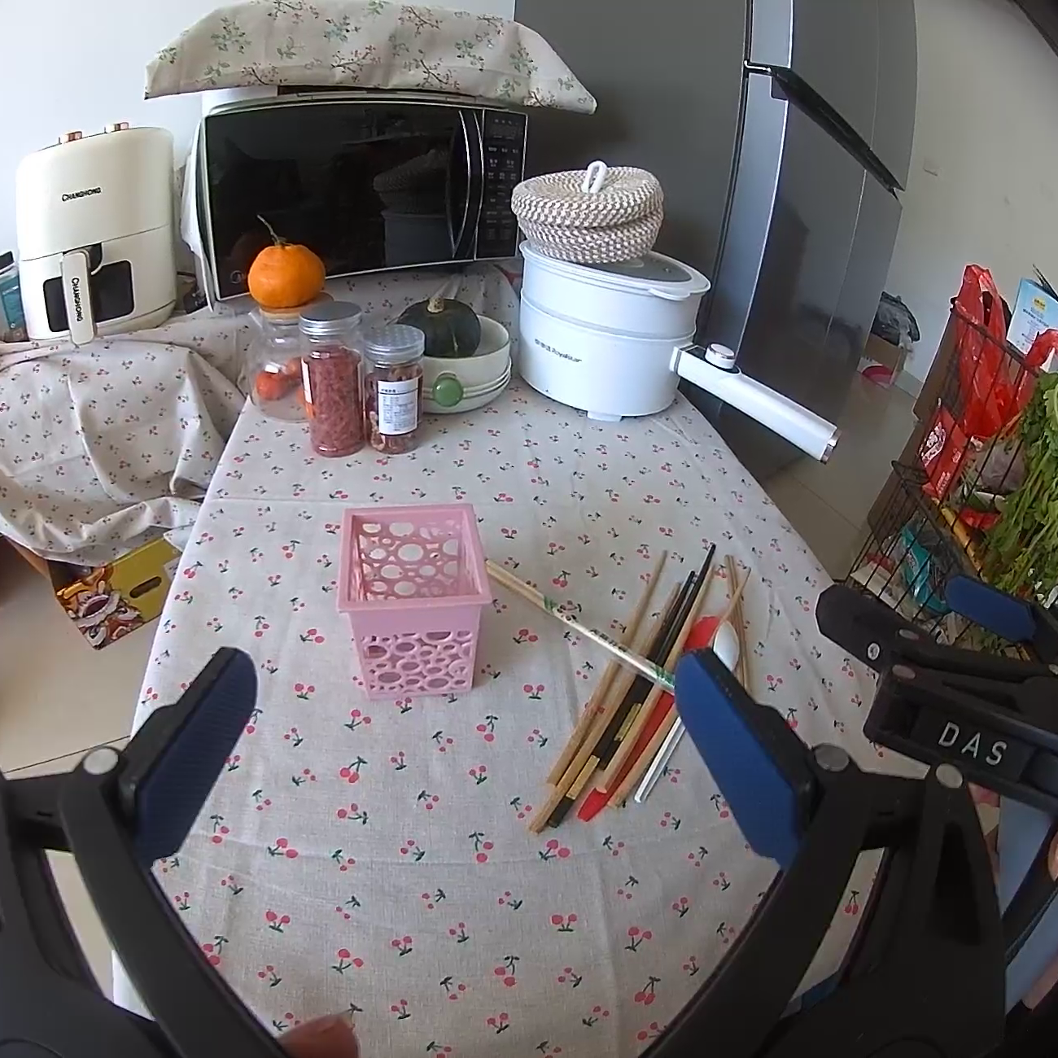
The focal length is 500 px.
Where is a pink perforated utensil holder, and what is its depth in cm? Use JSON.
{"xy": [419, 630], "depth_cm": 25.6}
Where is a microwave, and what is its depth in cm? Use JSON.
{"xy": [383, 181], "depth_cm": 53.5}
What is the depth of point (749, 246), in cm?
52.4
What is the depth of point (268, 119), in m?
0.406
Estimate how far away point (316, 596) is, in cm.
36.1
